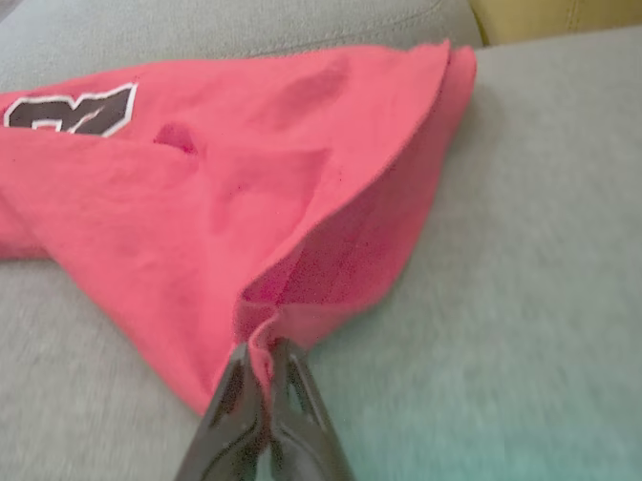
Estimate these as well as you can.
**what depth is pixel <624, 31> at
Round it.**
24 centimetres

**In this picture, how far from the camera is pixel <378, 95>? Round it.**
18 centimetres

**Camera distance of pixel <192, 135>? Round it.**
19 centimetres

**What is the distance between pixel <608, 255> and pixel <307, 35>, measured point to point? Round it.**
33 centimetres

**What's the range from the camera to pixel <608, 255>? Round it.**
13 centimetres

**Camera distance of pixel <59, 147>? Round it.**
17 centimetres

